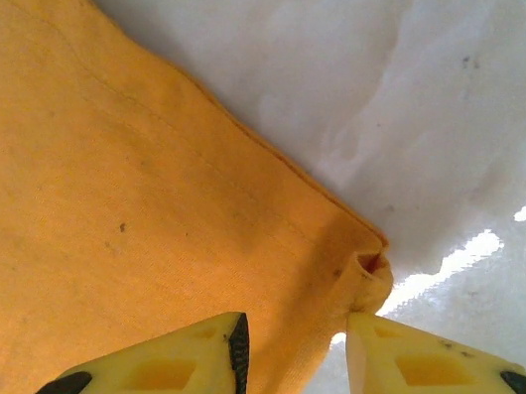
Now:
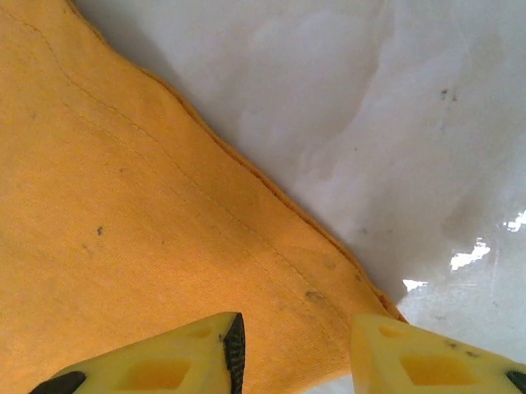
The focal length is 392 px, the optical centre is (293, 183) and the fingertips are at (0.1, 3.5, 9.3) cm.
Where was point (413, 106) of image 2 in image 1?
[435, 77]
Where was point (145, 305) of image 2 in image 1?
[170, 301]
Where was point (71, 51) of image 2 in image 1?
[89, 44]
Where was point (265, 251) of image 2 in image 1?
[291, 235]
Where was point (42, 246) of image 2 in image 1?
[64, 247]
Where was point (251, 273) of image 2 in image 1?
[278, 258]
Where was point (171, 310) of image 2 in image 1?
[197, 304]
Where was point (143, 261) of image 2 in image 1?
[167, 255]
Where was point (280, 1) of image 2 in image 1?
out of view
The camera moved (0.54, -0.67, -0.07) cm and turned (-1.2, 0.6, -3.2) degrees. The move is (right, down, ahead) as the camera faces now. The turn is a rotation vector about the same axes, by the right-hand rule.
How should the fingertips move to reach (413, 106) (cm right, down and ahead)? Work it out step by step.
In image 1: (435, 77)
Lens distortion: small
Without the rotation = (435, 77) rotated by (1.2, -0.6, 3.2) degrees = (437, 77)
Disparity in y = 77 - 106 = -29 px
Pixels from centre = 77 - 183 = -106 px
Depth = (focal length * move down - pixels from centre * move ahead) / disparity = (392 * (-0.67) - (-106) * (-0.07)) / (-29) = (-262.64 - 7.42) / (-29) = -270.06 / (-29) = 9.3 cm
Right of the camera = (x - centre x) * depth / focal length = (413 - 293) * 9.3 / 392 = 2.8 cm
Down from the camera = (y - centre y) * depth / focal length = (106 - 183) * 9.3 / 392 = -1.8 cm
Offset = (right, down, depth) - fingertips = (2.8, -1.8, 9.3) - (0.1, 3.5, 9.3) = (2.7, -5.3, 0.0) cm
Would closing now pinch that exact spot? no
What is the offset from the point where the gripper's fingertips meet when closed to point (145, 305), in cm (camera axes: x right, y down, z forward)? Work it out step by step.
In image 1: (170, 301)
Lens distortion: small
Without the rotation = (170, 301) rotated by (1.2, -0.6, 3.2) degrees = (160, 285)
Disparity in y = 285 - 305 = -20 px
Pixels from centre = 285 - 183 = 102 px
Depth = (focal length * move down - pixels from centre * move ahead) / disparity = (392 * (-0.67) - 102 * (-0.07)) / (-20) = (-262.64 - (-7.14)) / (-20) = -255.5 / (-20) = 12.8 cm
Right of the camera = (x - centre x) * depth / focal length = (145 - 293) * 12.8 / 392 = -4.8 cm
Down from the camera = (y - centre y) * depth / focal length = (305 - 183) * 12.8 / 392 = 4.0 cm
Offset = (right, down, depth) - fingertips = (-4.8, 4.0, 12.8) - (0.1, 3.5, 9.3) = (-4.9, 0.5, 3.5) cm
Would closing now pinch that exact spot? no
